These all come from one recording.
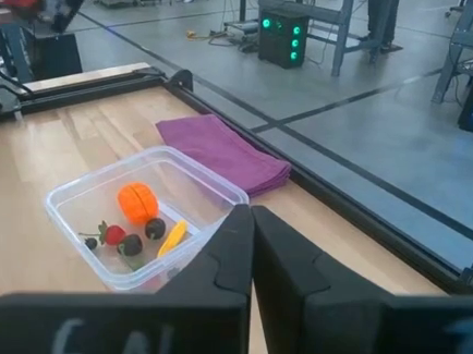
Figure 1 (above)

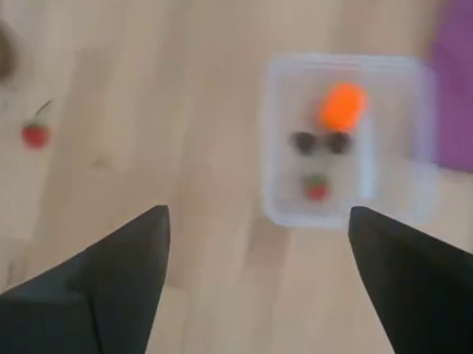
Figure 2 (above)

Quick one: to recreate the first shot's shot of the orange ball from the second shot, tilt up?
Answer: Yes
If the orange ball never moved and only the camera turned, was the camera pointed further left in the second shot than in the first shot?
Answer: Yes
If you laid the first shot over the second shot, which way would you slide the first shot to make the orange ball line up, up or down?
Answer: Up
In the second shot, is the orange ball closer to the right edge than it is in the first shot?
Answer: Yes
